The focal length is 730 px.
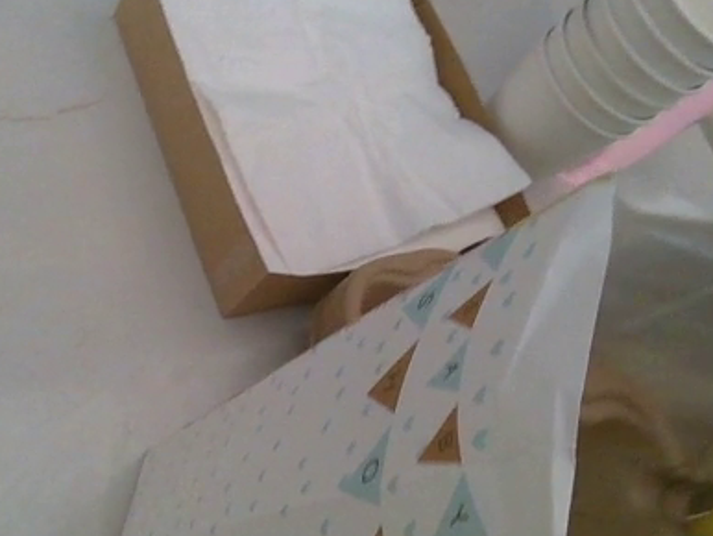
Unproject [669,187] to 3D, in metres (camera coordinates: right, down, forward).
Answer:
(0.286, -0.072, 0.697)

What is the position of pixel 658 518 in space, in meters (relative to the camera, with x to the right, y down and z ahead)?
(0.081, 0.068, 0.198)

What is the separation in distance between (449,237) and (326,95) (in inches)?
4.48

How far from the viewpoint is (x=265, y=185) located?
1.276ft

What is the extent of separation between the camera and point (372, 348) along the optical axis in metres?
0.166

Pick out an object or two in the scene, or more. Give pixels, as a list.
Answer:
- bag [259,507]

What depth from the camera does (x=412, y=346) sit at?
0.488ft

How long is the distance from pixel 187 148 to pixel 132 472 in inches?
6.75

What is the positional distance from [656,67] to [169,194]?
278 mm

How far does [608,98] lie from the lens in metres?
0.444

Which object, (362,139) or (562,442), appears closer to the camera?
(562,442)

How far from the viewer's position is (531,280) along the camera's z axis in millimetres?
124

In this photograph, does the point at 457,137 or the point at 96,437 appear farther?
the point at 457,137

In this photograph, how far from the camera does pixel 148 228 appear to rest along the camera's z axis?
39.0cm

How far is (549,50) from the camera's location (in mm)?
461

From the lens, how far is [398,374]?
0.488 ft

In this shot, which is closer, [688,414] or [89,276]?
[688,414]

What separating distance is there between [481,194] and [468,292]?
1.099 ft
